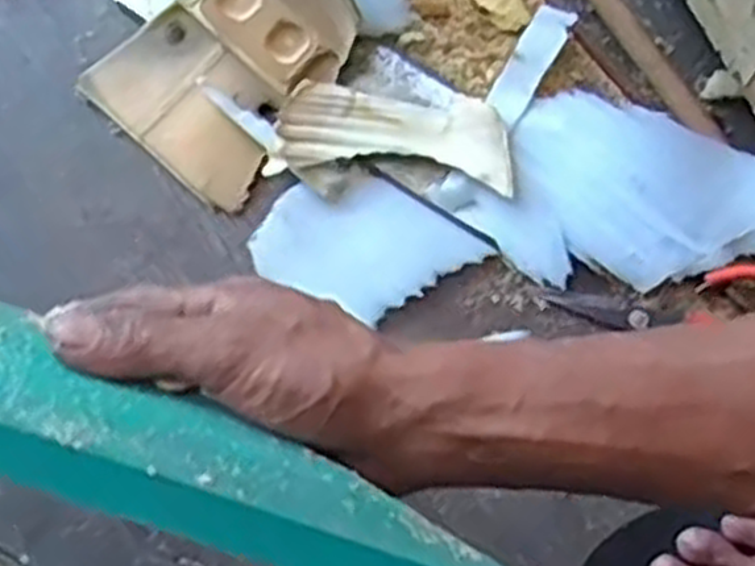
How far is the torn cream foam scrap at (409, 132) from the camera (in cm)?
62.3
